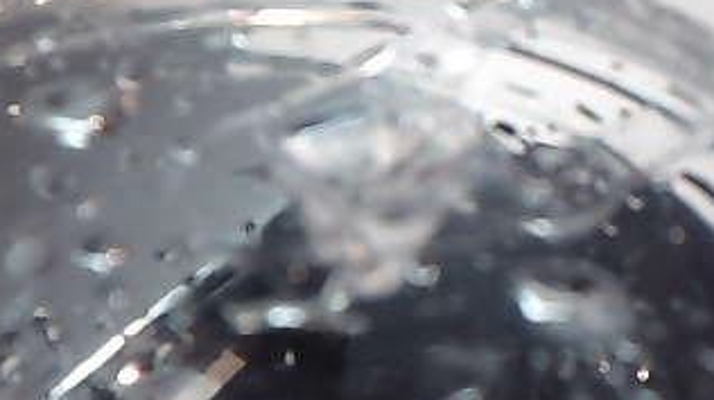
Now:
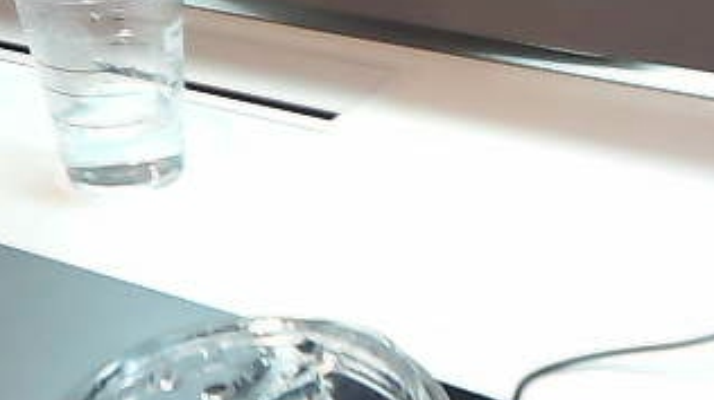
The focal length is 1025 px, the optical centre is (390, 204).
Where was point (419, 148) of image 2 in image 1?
out of view
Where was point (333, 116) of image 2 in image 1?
out of view
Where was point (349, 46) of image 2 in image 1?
out of view
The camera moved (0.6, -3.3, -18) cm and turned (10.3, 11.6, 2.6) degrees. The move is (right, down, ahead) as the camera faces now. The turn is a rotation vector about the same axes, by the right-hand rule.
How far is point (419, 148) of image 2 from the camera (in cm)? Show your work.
Same point in image 1: out of view, so can't triangulate
Estimated depth ≈ 60.7 cm
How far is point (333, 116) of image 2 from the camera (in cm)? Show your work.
Same point in image 1: out of view, so can't triangulate
Estimated depth ≈ 64.6 cm
